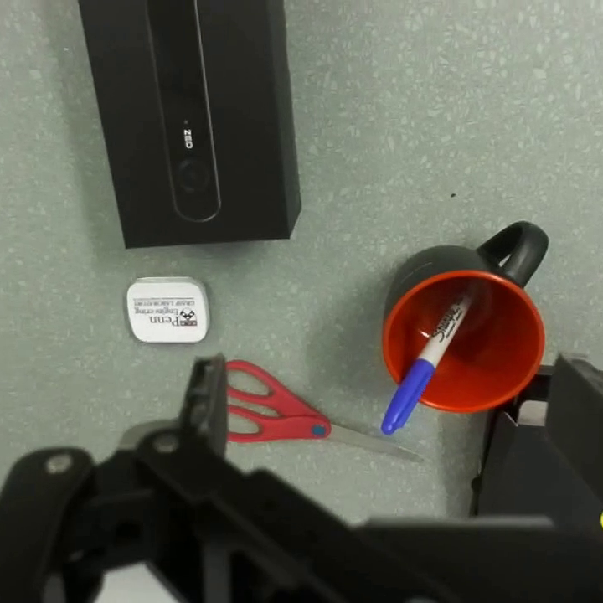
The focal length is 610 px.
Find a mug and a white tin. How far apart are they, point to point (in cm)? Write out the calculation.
Mug: at (499, 364), depth ≈ 38.3 cm
White tin: at (168, 311), depth ≈ 45.8 cm
Difference across the image ≈ 22.1 cm
Depth difference = 45.8 − 38.3 = 7.5 cm
Straight-line distance = √(difference across the image² + depth difference²) = √(22.1² + 7.5²) = 23.3 cm
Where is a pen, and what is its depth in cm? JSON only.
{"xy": [425, 359], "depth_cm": 36.5}
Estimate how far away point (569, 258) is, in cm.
41.2
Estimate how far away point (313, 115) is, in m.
0.404
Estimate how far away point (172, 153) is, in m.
0.349
